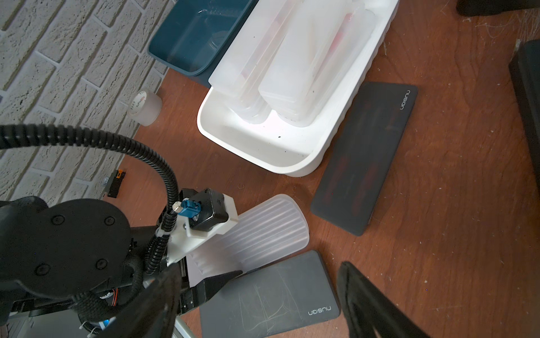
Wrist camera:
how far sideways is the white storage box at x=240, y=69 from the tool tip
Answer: left: 1.3 in
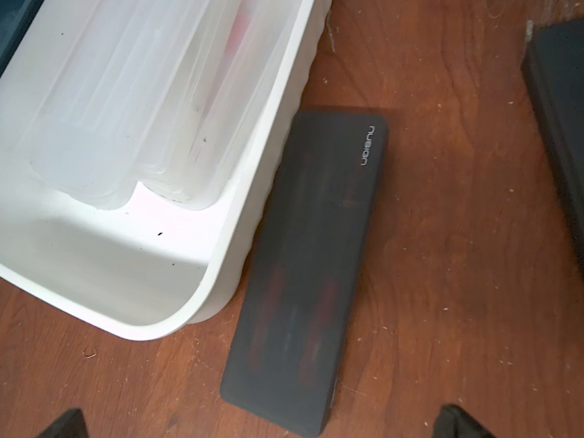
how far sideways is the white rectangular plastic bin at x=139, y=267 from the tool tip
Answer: left: 4.2 in
